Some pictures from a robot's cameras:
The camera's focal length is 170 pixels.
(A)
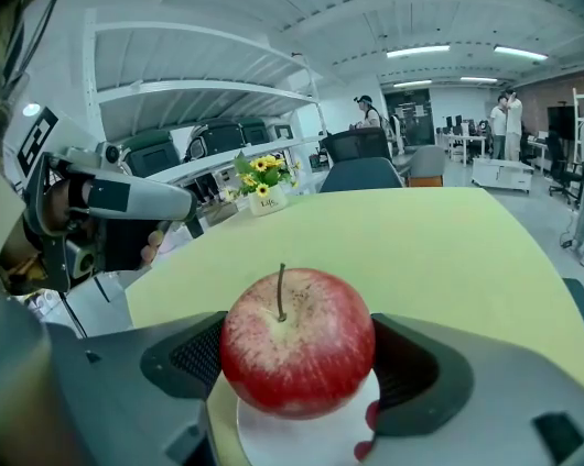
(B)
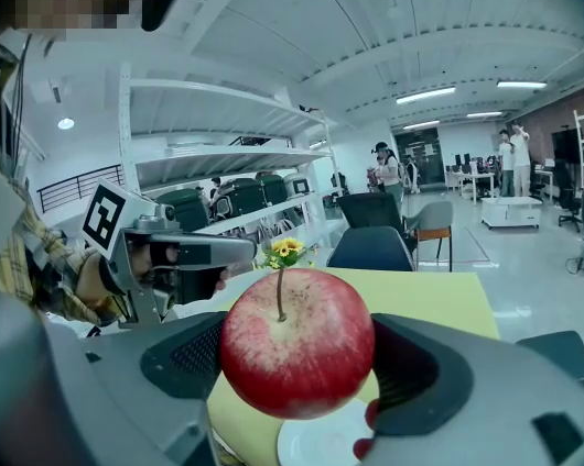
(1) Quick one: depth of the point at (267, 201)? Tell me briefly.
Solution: About 48.6 inches from the camera.
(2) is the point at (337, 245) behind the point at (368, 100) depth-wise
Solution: no
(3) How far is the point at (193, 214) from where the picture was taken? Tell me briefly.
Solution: 34.3 inches from the camera.
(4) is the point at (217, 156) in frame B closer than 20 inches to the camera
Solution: no
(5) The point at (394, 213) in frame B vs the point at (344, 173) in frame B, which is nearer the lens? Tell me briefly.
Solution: The point at (394, 213) in frame B, it seems.
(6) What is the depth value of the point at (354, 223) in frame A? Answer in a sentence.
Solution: I'd estimate 13.1 inches.
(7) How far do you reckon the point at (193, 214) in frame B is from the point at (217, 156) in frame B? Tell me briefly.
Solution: Around 15.1 inches.
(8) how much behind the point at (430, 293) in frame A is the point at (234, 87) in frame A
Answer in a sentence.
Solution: It's 25.8 inches deeper.
